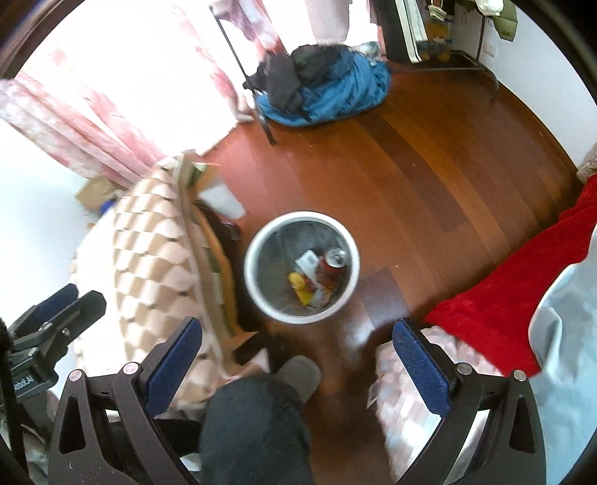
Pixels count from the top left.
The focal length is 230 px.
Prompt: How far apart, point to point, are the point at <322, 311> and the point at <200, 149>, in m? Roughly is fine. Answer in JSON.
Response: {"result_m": 1.06}

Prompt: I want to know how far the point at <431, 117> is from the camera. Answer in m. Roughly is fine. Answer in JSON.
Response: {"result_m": 0.81}

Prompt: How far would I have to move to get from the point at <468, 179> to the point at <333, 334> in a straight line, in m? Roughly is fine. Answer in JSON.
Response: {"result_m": 0.79}

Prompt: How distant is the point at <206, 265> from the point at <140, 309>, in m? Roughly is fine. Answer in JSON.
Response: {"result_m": 0.17}

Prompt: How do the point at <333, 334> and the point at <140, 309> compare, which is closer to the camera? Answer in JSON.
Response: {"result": "point at <140, 309>"}

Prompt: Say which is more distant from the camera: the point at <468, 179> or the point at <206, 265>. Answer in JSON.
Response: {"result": "point at <468, 179>"}

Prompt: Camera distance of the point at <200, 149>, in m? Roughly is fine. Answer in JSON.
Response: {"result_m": 1.06}

